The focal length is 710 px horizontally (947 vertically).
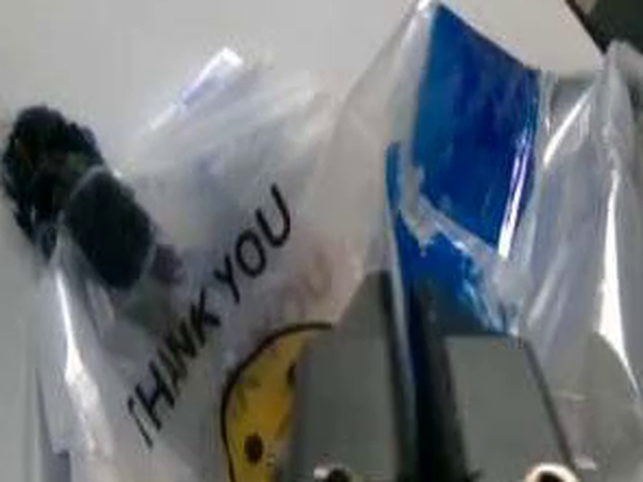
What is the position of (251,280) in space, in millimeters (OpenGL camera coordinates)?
(-43, -20, -452)

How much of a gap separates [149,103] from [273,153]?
0.105m

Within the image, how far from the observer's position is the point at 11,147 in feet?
1.366

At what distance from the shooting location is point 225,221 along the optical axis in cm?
44.4

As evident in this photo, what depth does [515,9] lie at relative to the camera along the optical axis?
2.347 feet

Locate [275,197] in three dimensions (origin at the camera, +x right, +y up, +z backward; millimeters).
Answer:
(-27, 19, -442)

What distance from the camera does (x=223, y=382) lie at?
0.454 metres

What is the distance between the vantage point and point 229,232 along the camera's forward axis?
44.5 cm

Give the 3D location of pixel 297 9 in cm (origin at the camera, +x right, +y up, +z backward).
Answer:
(-1.8, 13.7, -57.6)

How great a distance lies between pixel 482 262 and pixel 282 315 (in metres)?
0.324

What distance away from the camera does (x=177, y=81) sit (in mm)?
507

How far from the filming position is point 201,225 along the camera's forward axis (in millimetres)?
446

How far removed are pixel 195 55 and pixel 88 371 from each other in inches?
8.65

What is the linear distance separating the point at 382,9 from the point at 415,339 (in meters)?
0.530

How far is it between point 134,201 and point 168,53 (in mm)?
117

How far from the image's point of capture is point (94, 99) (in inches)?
18.66

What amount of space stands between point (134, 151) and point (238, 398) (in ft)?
0.463

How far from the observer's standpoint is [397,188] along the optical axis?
0.144 m
